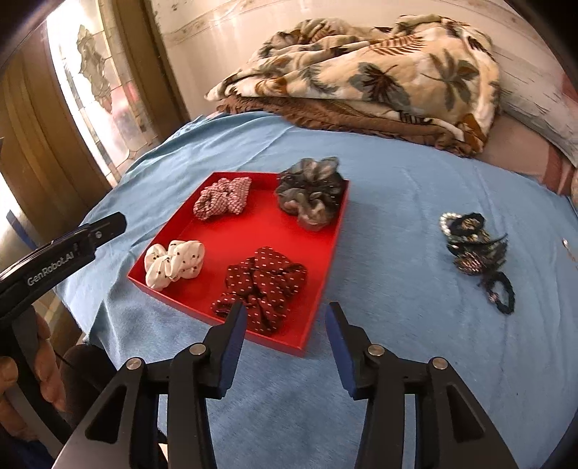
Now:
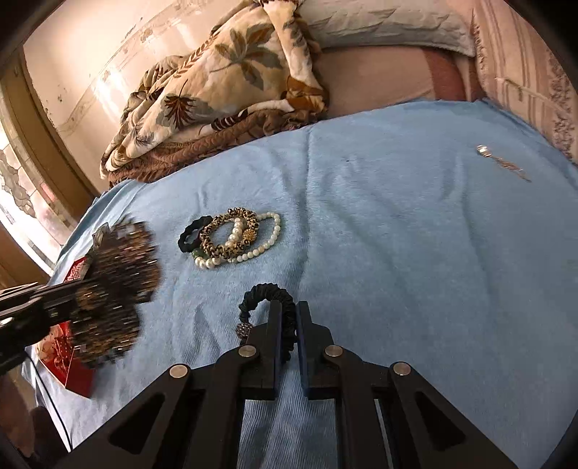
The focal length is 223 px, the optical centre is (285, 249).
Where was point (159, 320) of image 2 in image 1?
[422, 280]
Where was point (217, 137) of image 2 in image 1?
[399, 126]
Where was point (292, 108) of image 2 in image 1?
[463, 139]
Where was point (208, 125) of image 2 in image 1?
[396, 112]
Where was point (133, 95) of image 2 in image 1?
[280, 34]
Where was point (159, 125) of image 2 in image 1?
[350, 84]
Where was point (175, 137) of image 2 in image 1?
[355, 103]
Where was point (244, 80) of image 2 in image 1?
[443, 97]
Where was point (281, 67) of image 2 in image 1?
[468, 104]
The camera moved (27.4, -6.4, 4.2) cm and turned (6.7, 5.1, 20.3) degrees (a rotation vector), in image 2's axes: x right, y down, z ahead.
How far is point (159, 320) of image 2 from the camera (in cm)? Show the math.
In image 1: (422, 280)
Lens distortion: too large to triangulate
Depth ≈ 19.0 cm
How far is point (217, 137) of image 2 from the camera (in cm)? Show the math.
In image 1: (399, 126)
Lens distortion: too large to triangulate
Depth ≈ 43.4 cm
